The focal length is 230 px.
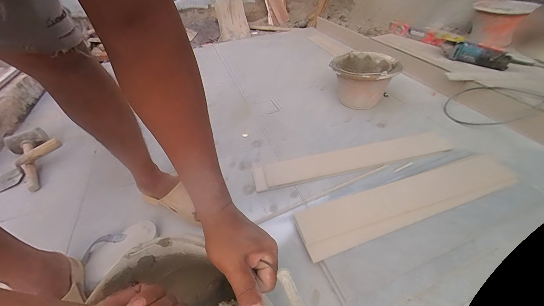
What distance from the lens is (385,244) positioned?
0.521m

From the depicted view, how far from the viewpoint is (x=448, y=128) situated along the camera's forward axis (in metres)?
0.844

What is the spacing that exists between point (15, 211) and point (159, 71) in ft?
2.578

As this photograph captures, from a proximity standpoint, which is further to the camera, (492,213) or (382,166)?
(382,166)

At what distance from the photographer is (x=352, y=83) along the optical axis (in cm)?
88.1

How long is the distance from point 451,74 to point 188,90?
43.13 inches

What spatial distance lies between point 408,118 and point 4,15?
41.63 inches

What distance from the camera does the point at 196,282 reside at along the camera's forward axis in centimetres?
39.9

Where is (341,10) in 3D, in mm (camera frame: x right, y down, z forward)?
(627, -1286, 2099)

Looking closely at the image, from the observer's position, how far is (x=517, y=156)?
742 mm

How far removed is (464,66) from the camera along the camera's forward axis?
1026 millimetres

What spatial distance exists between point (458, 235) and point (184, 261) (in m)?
0.589

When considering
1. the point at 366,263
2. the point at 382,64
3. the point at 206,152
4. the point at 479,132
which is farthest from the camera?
the point at 382,64

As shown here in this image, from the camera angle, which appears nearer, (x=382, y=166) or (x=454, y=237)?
(x=454, y=237)

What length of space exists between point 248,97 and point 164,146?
0.849 metres

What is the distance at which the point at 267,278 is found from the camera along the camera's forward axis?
26.1 centimetres

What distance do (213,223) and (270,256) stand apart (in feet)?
0.249

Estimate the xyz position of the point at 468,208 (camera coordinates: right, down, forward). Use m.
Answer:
(0.478, 0.136, 0.565)

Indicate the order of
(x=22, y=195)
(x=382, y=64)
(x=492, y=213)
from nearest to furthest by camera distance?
(x=492, y=213), (x=22, y=195), (x=382, y=64)

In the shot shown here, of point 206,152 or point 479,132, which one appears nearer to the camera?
point 206,152

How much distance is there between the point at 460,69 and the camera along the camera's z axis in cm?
99.8

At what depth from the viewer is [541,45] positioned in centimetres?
115.5

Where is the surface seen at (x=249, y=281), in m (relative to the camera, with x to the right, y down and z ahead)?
(-0.023, 0.134, 0.241)
